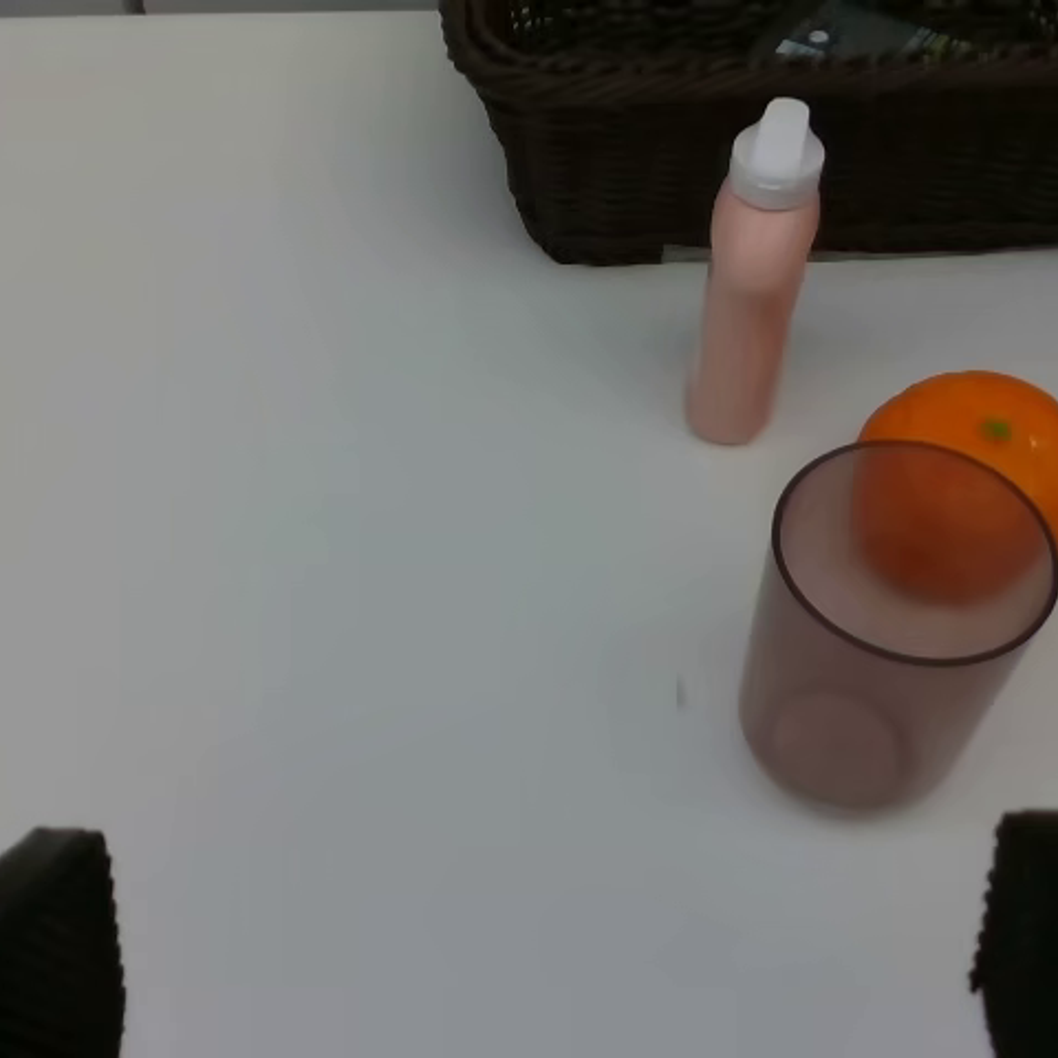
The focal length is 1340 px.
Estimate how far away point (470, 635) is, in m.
0.44
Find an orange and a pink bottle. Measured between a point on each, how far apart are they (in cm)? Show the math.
Orange: pixel (1008, 439), depth ≈ 41.8 cm
Pink bottle: pixel (757, 307), depth ≈ 43.5 cm
Gap across the image ≈ 8.6 cm
Depth gap = 43.5 - 41.8 = 1.7 cm
Straight-line distance = √(gap across the image² + depth gap²) = √(8.6² + 1.7²) = 8.8 cm
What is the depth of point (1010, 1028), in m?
0.11
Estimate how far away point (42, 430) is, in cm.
49.0
